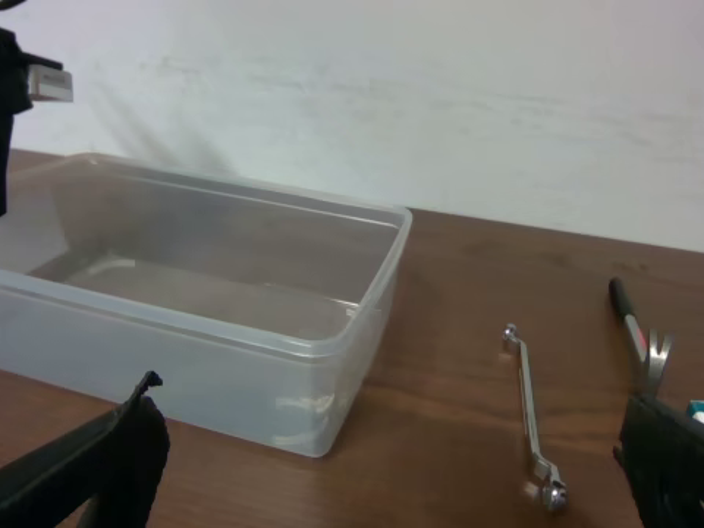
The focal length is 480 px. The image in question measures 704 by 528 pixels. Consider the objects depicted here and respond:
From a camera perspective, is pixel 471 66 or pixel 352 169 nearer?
pixel 471 66

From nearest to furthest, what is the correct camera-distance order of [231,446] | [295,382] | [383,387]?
[295,382] → [231,446] → [383,387]

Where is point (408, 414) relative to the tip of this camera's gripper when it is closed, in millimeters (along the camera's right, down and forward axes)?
(32, 68, 228)

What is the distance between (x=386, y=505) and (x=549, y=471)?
0.10m

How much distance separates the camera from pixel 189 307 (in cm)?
42.2

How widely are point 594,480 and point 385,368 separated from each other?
0.16 meters

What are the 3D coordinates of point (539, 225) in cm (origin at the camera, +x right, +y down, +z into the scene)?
(24.0, -5.0, 59.3)

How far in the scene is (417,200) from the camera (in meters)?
0.62

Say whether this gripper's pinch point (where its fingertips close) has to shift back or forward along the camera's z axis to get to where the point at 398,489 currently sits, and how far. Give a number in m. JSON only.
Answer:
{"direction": "forward", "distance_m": 0.180}

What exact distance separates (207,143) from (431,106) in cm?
30.6

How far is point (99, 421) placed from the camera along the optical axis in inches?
3.30

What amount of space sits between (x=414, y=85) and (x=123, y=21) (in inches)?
14.58

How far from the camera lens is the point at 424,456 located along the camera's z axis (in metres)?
0.29

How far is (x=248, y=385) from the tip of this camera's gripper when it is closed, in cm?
18.5

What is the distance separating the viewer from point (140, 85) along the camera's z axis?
643mm

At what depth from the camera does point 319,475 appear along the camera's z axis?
281 millimetres

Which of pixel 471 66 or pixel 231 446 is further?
pixel 471 66

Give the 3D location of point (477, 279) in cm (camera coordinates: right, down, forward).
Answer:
(12.8, 1.6, 47.6)

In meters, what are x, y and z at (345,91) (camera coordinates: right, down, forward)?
(-0.007, -0.208, 0.574)

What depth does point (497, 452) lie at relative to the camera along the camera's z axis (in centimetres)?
29.6

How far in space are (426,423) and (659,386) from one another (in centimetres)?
19.0

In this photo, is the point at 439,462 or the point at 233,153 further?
the point at 233,153

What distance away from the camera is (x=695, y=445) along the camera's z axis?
0.230 ft

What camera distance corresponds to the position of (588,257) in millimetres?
526

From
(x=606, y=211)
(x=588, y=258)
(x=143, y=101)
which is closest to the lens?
(x=588, y=258)

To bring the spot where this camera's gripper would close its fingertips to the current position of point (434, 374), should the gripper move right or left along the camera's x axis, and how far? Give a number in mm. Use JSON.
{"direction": "right", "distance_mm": 56}

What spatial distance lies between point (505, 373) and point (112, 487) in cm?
32.3
